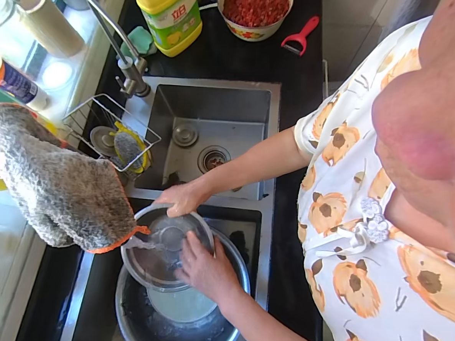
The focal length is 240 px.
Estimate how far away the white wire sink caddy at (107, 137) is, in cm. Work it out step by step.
Endpoints: (74, 108), (150, 165)
Actual size ≈ 22.3 cm
Size in the image = sqrt((150 - 74)^2 + (165 - 108)^2) = 95 px
Distance from the camera = focal length * actual size / size in the image = 240 * 22.3 / 95 = 56.3 cm
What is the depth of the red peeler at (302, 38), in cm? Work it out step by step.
Endpoints: (315, 15), (295, 54)
Actual size ≈ 12.5 cm
Size in the image = sqrt((315 - 295)^2 + (54 - 15)^2) = 44 px
Distance from the camera = focal length * actual size / size in the image = 240 * 12.5 / 44 = 68.2 cm
